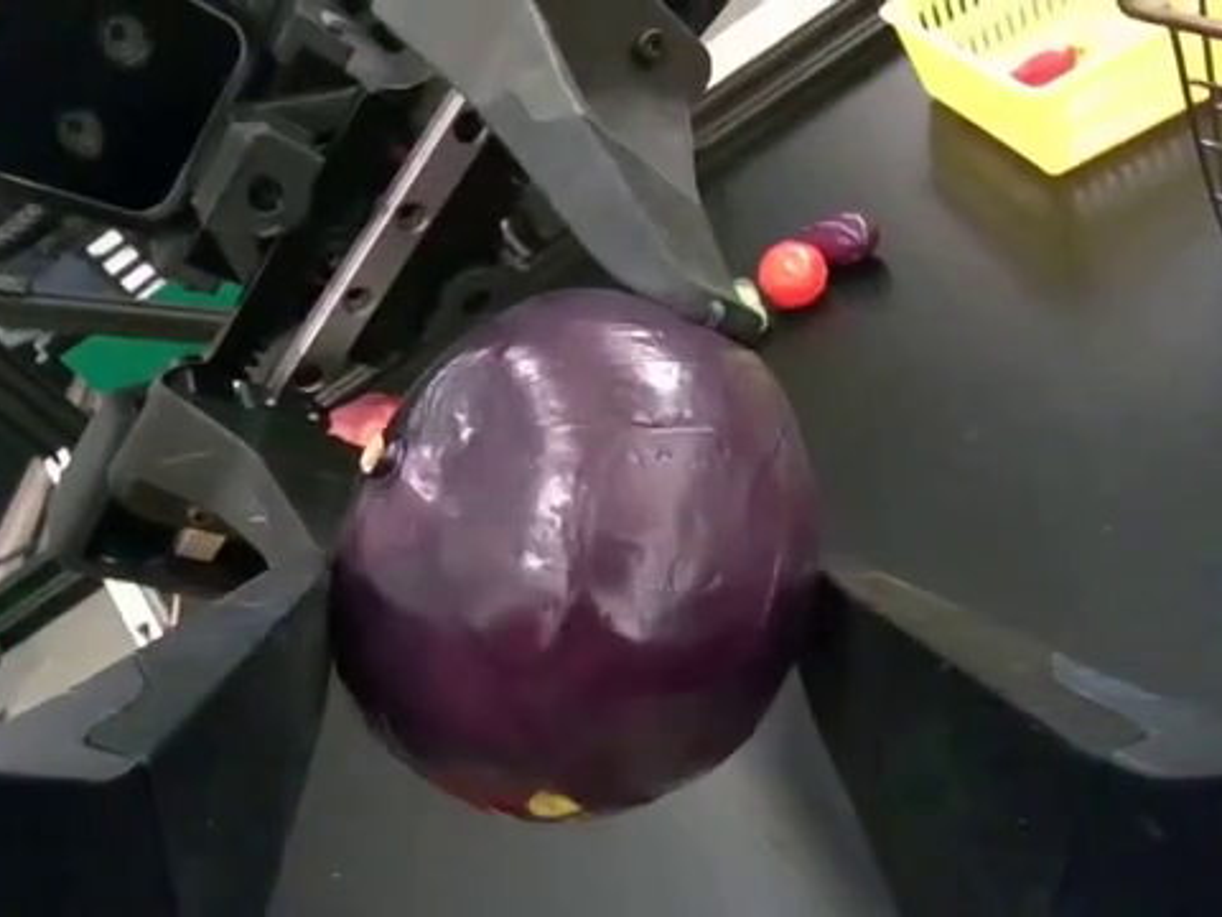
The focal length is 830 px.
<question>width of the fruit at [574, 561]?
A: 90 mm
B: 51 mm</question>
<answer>B: 51 mm</answer>
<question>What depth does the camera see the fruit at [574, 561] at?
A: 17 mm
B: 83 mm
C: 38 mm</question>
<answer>B: 83 mm</answer>
